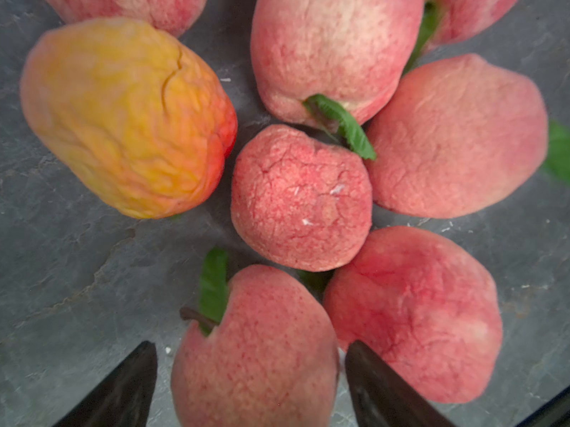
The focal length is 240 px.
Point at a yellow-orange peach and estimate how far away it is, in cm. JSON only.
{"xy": [128, 118], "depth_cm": 6.9}
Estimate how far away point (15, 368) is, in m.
0.120
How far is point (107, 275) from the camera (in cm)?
12.6
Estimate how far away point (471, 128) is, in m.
0.091
